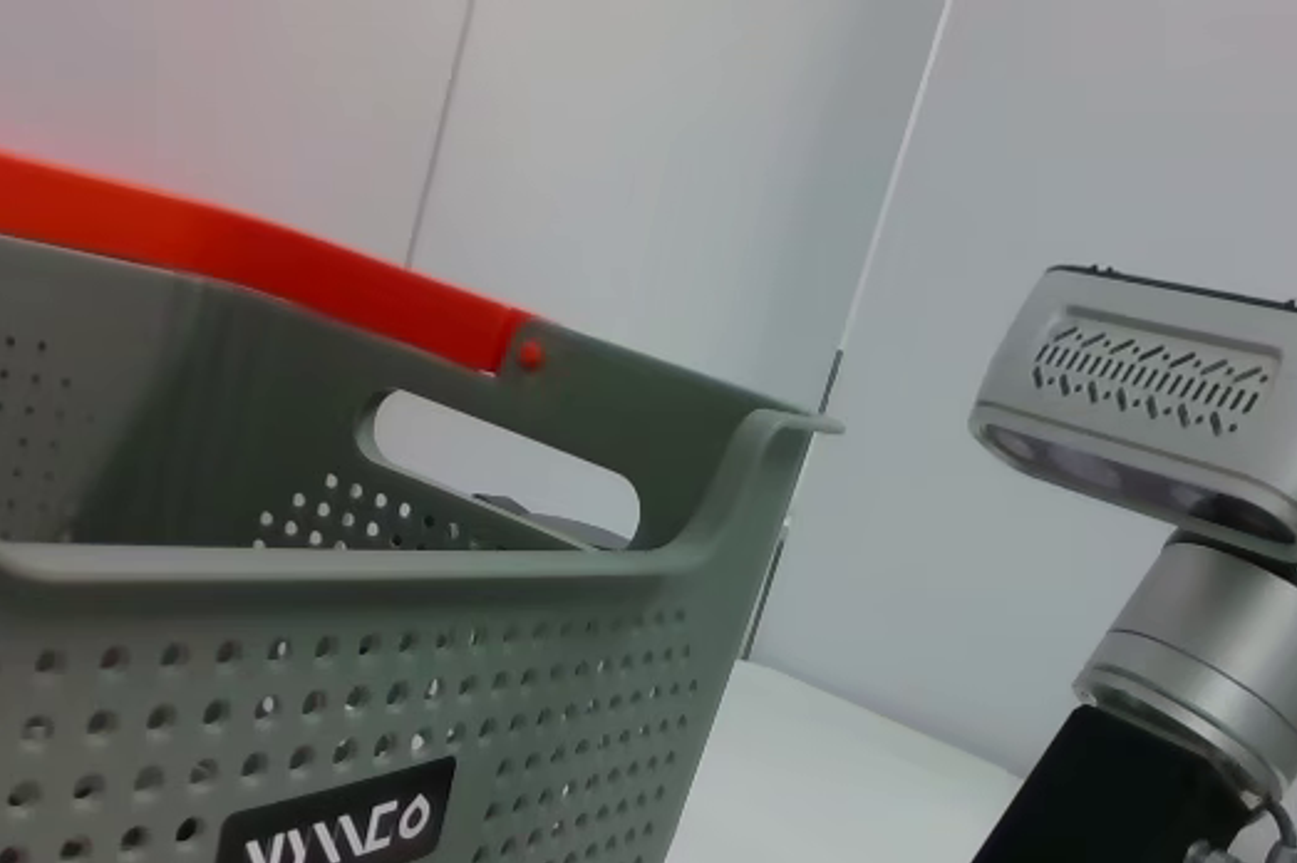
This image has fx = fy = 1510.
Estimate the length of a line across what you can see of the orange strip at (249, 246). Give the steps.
Physical size ≈ 2.2 cm
Opposite edges: (239, 284), (257, 220)
Size in the image = √((257 - 239)² + (284 - 220)²) = 66 px
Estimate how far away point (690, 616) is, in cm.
37.1
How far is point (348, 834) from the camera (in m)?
0.280
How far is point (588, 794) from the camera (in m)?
0.360
